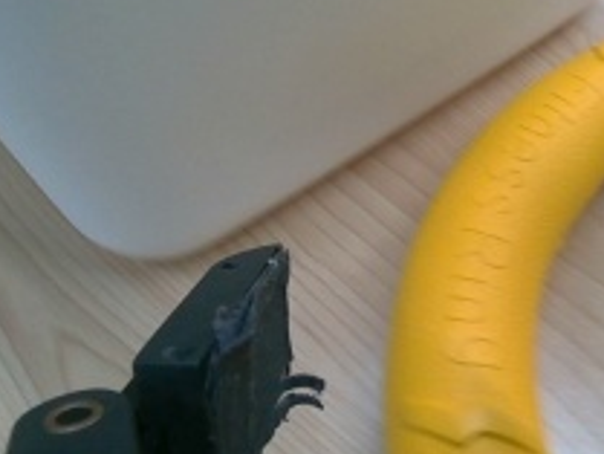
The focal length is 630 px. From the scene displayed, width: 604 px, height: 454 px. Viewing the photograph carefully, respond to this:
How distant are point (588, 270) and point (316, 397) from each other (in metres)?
0.097

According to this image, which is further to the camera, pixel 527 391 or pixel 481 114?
pixel 481 114

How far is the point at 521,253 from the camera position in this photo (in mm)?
163

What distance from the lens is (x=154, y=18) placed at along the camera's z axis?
0.480 ft

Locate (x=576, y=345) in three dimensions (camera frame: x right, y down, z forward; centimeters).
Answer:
(8.4, 3.7, 18.1)

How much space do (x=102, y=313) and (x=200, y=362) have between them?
0.155 metres

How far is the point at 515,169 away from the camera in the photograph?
17.4 centimetres

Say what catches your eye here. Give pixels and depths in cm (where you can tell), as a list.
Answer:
- bin (195,50): 15.8 cm
- ring (498,267)

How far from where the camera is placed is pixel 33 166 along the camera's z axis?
18.1cm

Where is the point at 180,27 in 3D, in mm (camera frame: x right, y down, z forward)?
(-27, -45, 151)

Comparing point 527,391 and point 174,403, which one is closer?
point 174,403

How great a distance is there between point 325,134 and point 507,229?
7.2 cm

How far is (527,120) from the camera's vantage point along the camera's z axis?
0.182 metres

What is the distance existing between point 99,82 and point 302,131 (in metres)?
0.068

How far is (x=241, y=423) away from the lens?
0.079 m

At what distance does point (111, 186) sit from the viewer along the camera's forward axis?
17.9 cm

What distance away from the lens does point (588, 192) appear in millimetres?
183

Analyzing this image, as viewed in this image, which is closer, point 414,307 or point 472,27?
point 414,307
